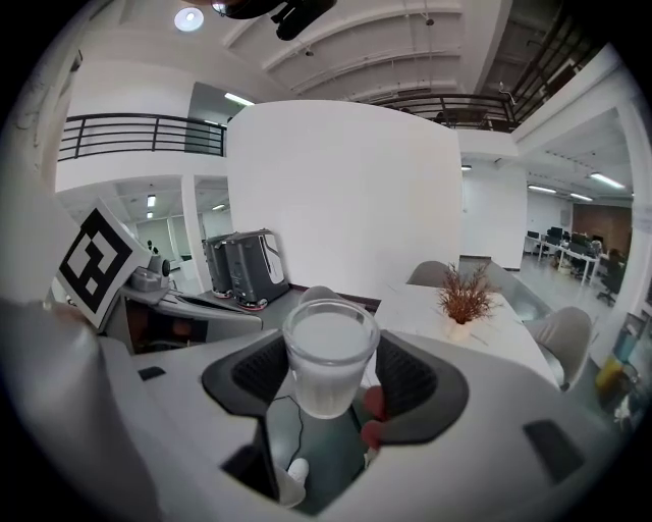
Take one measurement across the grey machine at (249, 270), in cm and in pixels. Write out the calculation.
Physical size ~ 76.0 cm
Edge pixels: (230, 274), (281, 264)
Size in the image = sqrt((281 - 230)**2 + (274 - 264)**2) = 52 px
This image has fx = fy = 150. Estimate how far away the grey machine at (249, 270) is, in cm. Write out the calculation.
Depth = focal length * physical size / size in the image = 150 * 76.0 / 52 = 219.2 cm
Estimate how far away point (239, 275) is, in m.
1.900
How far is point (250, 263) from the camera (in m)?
1.892
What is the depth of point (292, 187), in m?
2.097
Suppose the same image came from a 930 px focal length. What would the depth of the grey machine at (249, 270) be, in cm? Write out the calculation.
Depth = focal length * physical size / size in the image = 930 * 76.0 / 52 = 1359.2 cm
